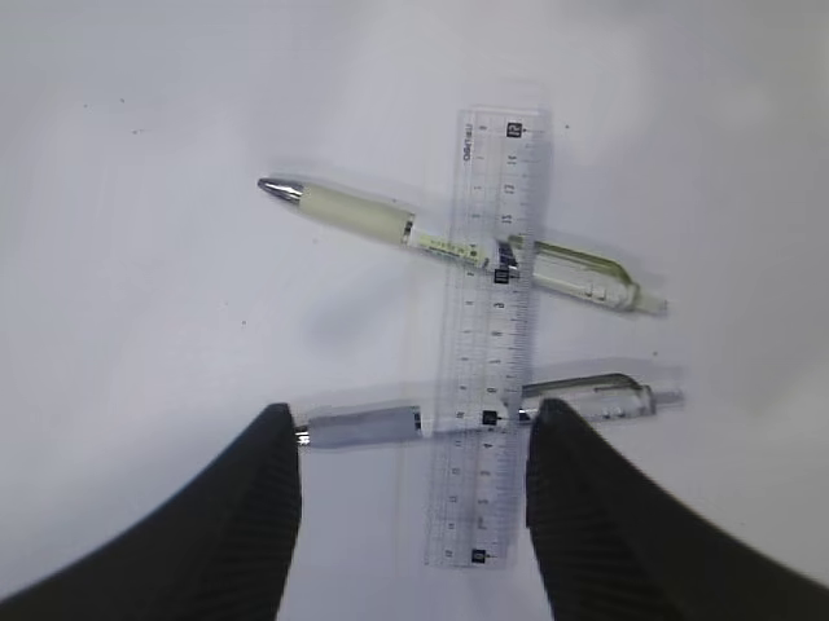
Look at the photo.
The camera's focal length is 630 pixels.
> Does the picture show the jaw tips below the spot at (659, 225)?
yes
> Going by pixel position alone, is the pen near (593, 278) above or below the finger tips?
above
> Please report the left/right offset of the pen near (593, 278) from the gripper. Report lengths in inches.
right 2.6 inches
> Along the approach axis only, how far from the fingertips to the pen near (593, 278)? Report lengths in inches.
4.1 inches
